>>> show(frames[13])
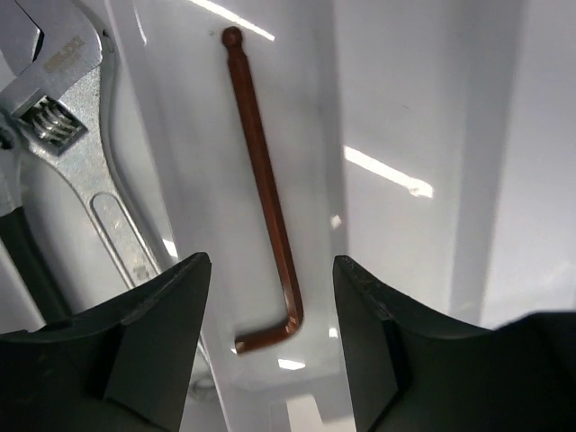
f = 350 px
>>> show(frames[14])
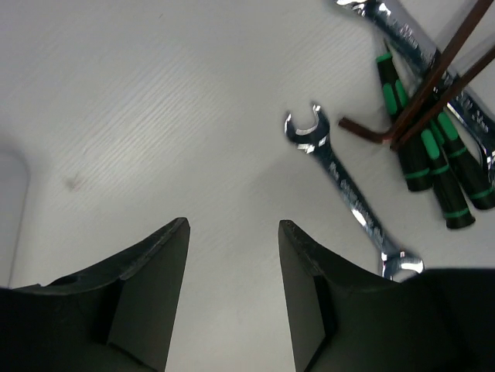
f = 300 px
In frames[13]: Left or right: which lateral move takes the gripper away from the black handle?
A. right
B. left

A

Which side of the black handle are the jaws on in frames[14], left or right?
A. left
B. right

A

